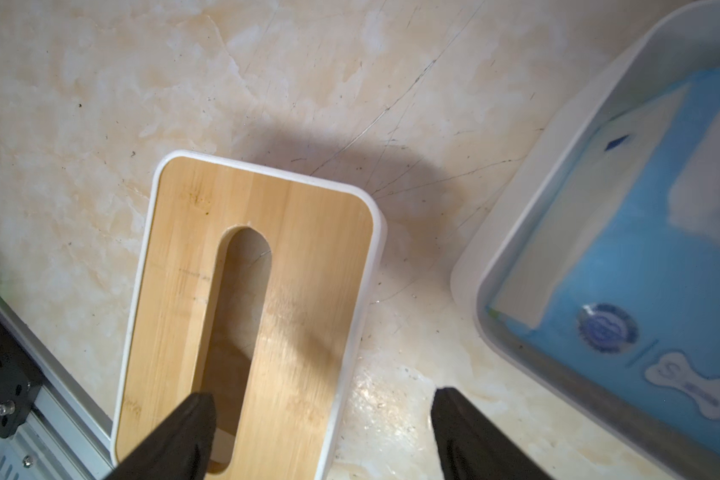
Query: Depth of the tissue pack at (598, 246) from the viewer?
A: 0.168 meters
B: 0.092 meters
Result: B
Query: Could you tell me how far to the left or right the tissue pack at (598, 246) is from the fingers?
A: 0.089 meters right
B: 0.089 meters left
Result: A
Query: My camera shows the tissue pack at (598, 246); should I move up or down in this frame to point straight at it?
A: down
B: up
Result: B
